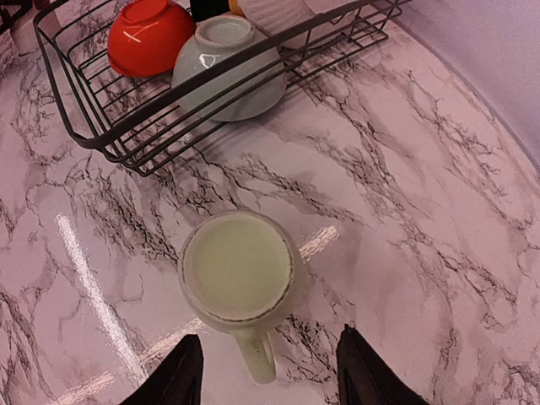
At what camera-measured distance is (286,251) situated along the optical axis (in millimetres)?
140

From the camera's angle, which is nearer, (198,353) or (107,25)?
(198,353)

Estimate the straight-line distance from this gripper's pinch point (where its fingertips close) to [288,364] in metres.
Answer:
0.14

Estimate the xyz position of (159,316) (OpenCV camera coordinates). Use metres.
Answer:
(-0.088, 0.098, 0.222)

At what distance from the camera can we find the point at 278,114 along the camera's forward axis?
289mm

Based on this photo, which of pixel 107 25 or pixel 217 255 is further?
pixel 107 25

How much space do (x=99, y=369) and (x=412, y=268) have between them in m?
0.30

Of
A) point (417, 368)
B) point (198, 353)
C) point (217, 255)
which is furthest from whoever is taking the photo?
point (417, 368)

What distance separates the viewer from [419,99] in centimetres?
30.2

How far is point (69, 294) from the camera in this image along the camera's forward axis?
22.5 centimetres

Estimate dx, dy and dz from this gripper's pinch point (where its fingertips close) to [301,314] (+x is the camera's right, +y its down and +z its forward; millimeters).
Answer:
(29, 42, 130)

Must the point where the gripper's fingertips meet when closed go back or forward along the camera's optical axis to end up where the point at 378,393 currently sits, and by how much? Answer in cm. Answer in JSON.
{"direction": "back", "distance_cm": 3.7}

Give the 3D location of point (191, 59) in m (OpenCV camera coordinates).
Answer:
(-0.064, -0.125, 0.233)

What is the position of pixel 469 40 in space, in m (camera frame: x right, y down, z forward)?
(0.290, -0.225, 0.295)

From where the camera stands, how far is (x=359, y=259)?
0.786 ft

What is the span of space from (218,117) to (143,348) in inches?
8.44

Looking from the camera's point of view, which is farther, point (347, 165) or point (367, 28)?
point (367, 28)

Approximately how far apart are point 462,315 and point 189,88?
0.991 ft

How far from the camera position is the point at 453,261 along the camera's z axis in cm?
23.7

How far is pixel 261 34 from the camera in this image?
24.7 cm

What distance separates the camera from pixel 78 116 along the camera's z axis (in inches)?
11.55

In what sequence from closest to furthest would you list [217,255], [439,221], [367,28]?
[217,255] → [439,221] → [367,28]

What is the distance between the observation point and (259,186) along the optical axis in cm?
26.2

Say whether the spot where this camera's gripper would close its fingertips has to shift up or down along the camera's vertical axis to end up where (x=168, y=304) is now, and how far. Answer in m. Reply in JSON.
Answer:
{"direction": "down", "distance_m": 0.036}

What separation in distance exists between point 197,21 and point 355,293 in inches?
14.33

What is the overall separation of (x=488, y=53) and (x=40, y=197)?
594mm

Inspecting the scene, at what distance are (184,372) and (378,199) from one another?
0.23 m
